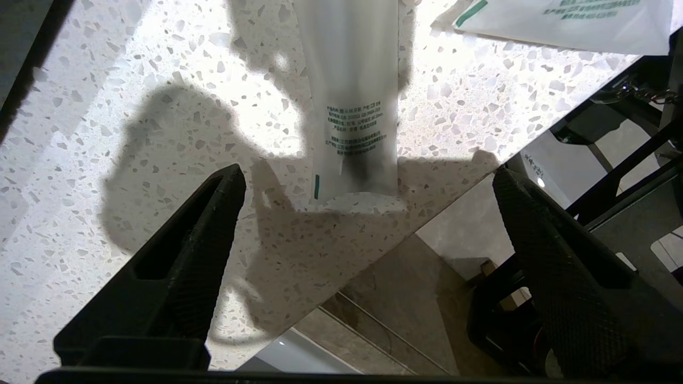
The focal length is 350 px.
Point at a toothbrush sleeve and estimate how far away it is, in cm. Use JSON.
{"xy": [352, 107], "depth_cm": 11.6}
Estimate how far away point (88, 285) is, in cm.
17.8
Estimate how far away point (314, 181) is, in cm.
13.7
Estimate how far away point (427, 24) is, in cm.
12.0
